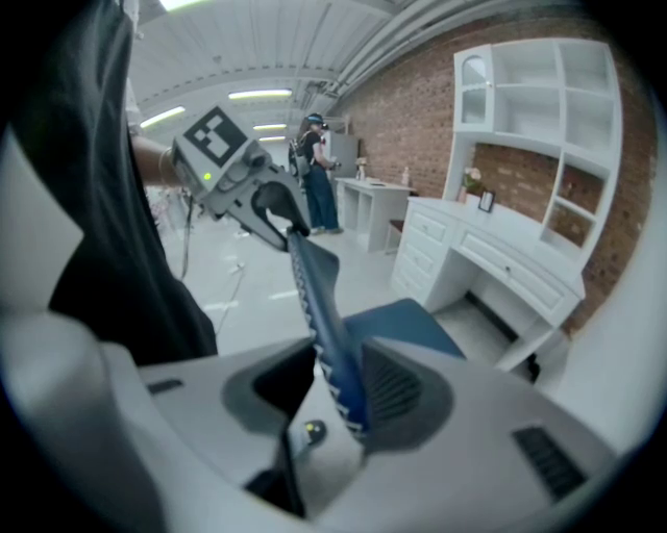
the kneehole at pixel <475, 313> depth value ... 1.03 m
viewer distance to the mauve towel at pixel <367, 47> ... no mauve towel in this image
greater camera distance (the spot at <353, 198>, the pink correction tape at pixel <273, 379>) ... pink correction tape not found
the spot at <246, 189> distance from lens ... 0.16 m
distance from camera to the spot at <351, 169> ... 2.60 m
